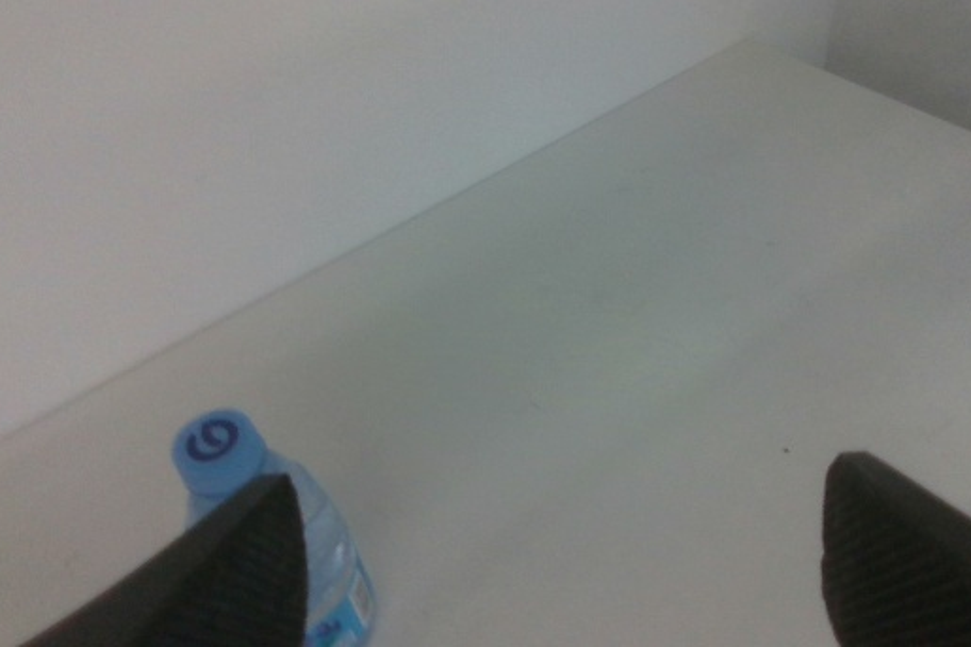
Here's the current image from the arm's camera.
1. Does the bottle at (327, 538) appear on the left or right relative to the tool tip? Format: JSON
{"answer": "left"}
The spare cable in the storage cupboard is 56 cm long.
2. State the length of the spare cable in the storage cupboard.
56 cm
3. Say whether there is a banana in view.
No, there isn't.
4. If the end effector travels 10 cm straight along where it's pointed, does it stop short of the bottle at (327, 538)? Format: JSON
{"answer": true}
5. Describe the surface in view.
It is a plain, pale surface that meets a light-coloured wall.
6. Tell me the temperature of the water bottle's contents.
I can't tell the temperature of the bottle's contents from a photo.
